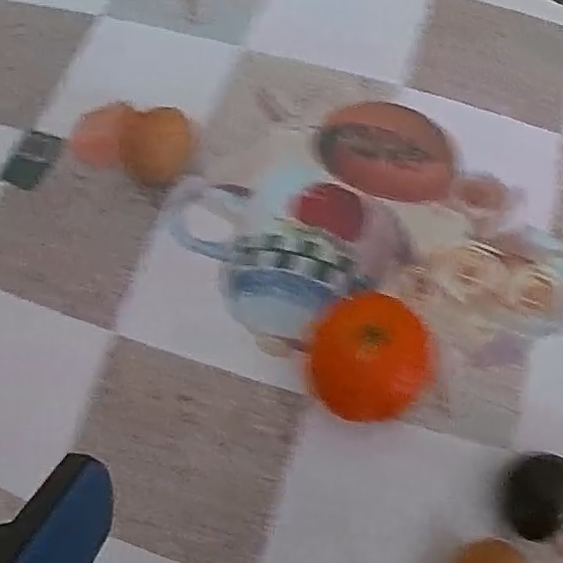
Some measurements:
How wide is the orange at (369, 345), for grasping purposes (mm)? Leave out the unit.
35
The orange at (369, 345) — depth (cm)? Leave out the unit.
16.7
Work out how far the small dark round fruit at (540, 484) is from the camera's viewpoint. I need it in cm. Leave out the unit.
16.7
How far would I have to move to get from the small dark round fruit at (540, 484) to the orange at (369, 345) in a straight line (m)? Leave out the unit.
0.066
